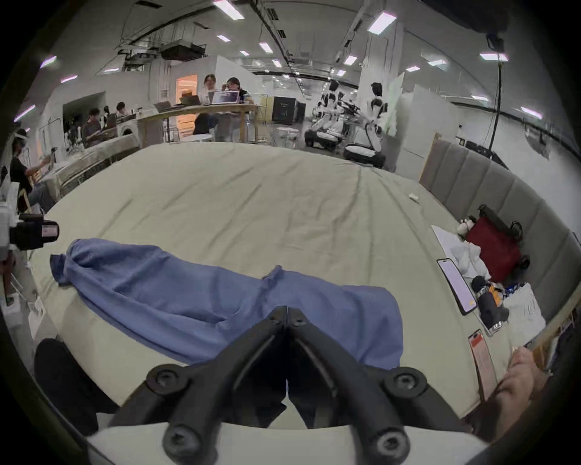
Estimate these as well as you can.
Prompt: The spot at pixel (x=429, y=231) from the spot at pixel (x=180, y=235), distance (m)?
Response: 0.678 meters

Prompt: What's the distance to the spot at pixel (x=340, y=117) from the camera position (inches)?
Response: It's about 117.4 inches away.

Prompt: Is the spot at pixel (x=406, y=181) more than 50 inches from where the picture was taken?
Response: No

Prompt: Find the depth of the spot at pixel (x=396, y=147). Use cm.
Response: The camera is 246.5 centimeters from the spot at pixel (x=396, y=147).

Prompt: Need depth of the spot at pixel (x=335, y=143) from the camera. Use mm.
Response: I'd say 3175 millimeters.

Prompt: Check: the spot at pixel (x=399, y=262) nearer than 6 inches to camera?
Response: No

